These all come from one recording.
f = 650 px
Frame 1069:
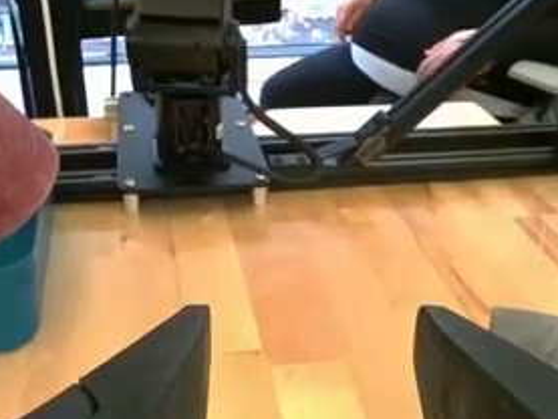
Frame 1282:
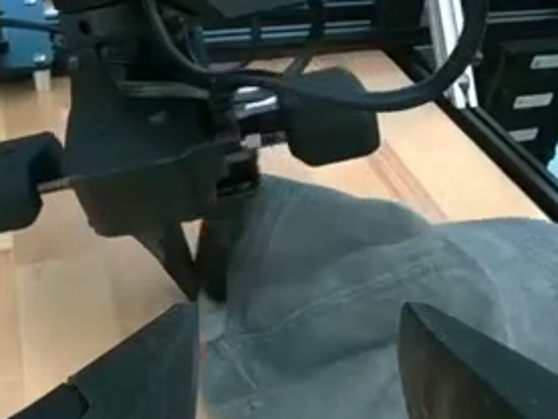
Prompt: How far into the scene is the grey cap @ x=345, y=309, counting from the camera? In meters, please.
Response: 0.259 m

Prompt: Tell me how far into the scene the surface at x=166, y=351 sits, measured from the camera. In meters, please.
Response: 0.082 m

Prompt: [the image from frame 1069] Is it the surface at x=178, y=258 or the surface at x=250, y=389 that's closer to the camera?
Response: the surface at x=250, y=389

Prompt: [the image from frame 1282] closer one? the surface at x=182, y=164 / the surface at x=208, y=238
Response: the surface at x=182, y=164

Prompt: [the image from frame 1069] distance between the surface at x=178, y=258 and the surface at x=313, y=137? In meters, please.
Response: 0.190 m

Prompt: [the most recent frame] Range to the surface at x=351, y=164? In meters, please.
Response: 0.451 m

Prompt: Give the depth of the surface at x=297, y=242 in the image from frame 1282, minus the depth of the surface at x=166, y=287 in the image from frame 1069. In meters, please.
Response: -0.172 m

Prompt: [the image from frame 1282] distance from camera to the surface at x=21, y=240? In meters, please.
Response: 0.359 m

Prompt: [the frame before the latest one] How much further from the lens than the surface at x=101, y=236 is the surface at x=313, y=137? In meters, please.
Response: 0.105 m

